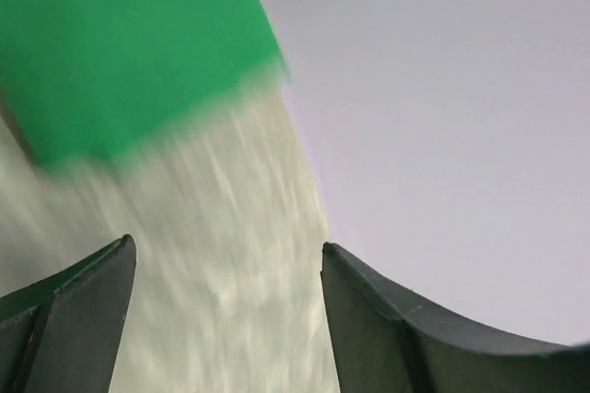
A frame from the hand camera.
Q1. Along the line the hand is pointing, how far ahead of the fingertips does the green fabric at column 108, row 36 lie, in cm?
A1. 13.2 centimetres.

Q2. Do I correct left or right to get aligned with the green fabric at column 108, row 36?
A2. Left.

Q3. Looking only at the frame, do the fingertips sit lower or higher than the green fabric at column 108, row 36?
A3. Lower.

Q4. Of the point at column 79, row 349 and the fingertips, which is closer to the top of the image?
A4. The fingertips.

